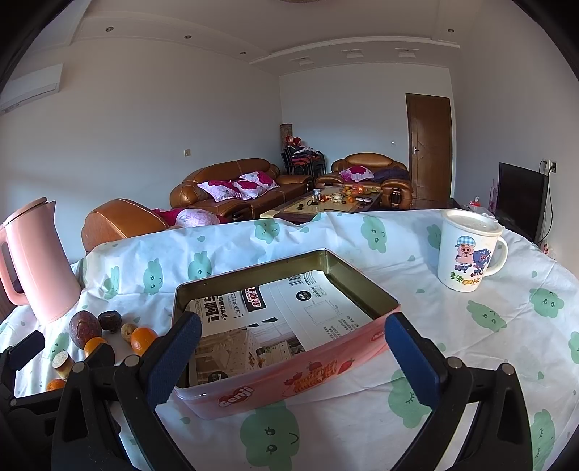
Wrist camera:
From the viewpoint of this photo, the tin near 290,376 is 144 mm away.
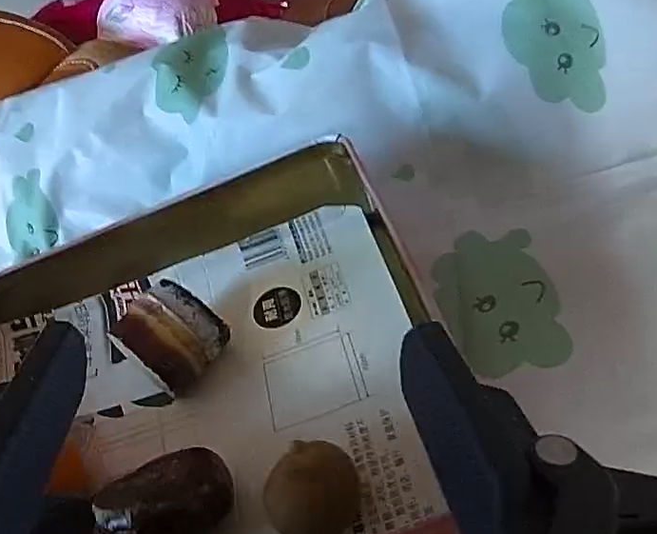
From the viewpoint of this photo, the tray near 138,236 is 225 mm away.
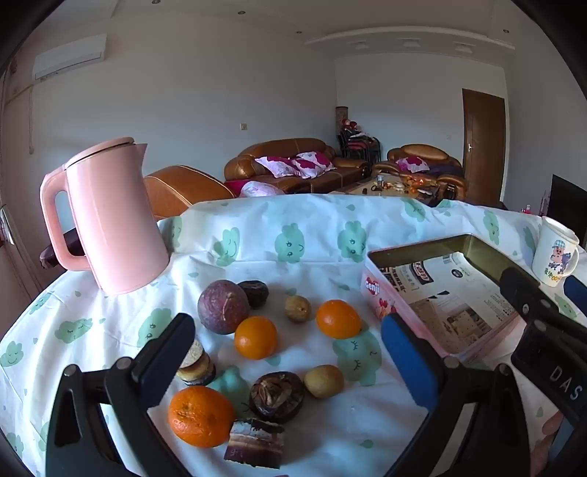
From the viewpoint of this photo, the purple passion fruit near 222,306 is 178 mm away.
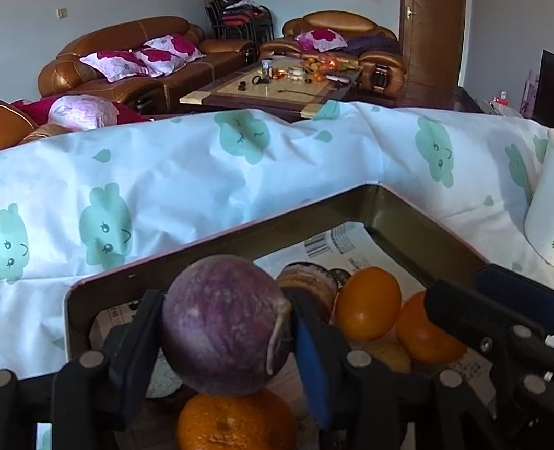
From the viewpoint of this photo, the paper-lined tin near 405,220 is 196 mm away.
